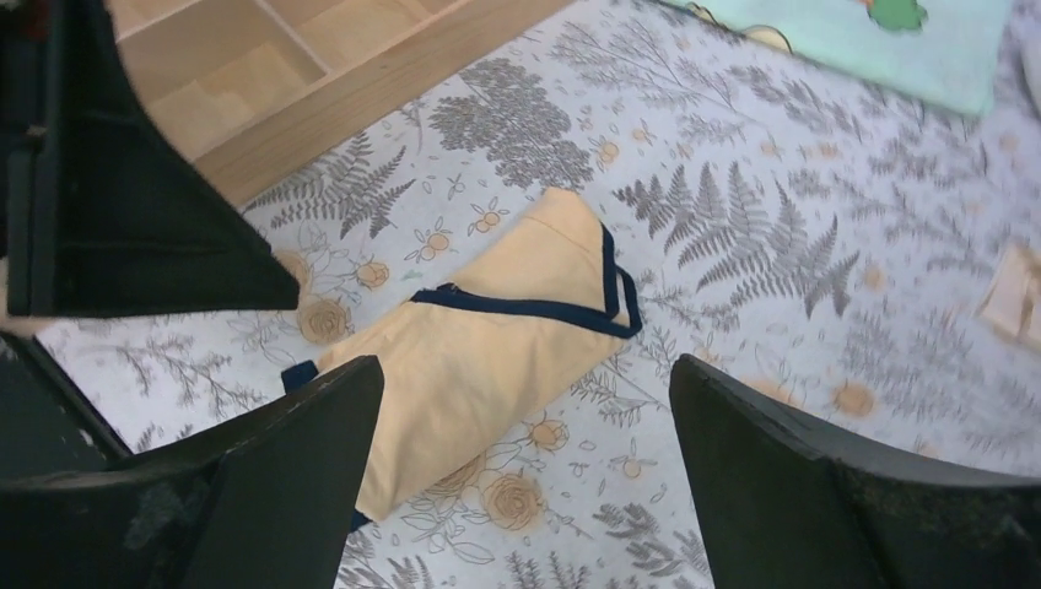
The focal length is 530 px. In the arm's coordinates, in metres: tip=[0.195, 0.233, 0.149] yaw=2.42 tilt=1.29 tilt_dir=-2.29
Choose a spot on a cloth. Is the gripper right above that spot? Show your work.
Cloth: pixel (916, 46)
Spot straight below the gripper: (526, 444)
Offset right in the picture ≈ 0.290 m
Offset up in the picture ≈ 0.287 m
Picture right, in the arm's axes = (cos(yaw), sin(yaw)) = (cos(2.42), sin(2.42)) = (-0.751, 0.661)
Picture up, in the arm's axes = (-sin(yaw), cos(yaw)) = (-0.661, -0.751)
Move = offset right × picture right + offset up × picture up = 0.290 × (-0.751, 0.661) + 0.287 × (-0.661, -0.751) = (-0.407, -0.024) m
Target = tip + move = (0.195, 0.233) + (-0.407, -0.024) = (-0.212, 0.209) m
Length of the move = √((-0.407)² + (-0.024)²) = 0.408 m
Lined up (within 0.02 m)? 0.408 ≥ 0.02, so no
